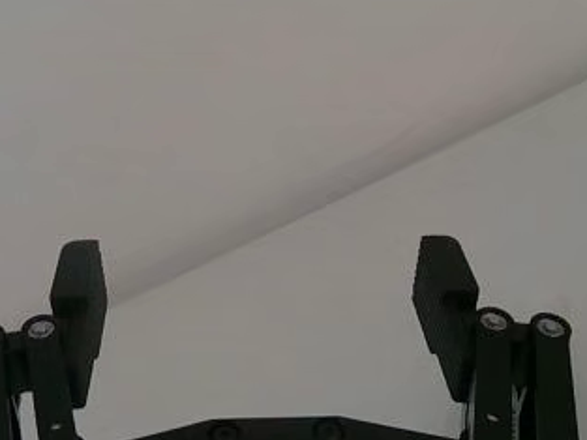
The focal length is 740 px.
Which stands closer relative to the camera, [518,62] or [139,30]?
[139,30]

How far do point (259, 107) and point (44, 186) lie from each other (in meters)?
0.121

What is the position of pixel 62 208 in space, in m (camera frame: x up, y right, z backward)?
(0.006, -0.117, -0.366)

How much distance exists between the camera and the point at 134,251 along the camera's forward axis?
15.74 inches

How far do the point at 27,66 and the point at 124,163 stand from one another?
7.1 centimetres

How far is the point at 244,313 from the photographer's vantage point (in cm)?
32.3

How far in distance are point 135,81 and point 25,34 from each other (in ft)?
0.190

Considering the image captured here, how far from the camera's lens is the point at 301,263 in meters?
0.346

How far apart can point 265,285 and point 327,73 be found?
0.447 feet

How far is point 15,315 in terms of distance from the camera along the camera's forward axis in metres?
0.383

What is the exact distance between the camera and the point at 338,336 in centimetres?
30.4

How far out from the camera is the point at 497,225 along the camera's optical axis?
13.61 inches

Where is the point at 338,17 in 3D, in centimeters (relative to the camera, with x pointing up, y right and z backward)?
(11.0, 2.4, -39.7)

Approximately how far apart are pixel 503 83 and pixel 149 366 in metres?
0.298

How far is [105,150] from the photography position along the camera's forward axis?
1.192ft

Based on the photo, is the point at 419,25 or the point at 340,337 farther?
the point at 419,25

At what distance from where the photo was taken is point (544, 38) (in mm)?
476

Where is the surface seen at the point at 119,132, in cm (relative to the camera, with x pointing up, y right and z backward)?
(4.4, -8.7, -36.3)

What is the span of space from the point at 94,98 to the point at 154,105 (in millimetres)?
32

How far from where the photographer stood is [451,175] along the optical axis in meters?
0.389
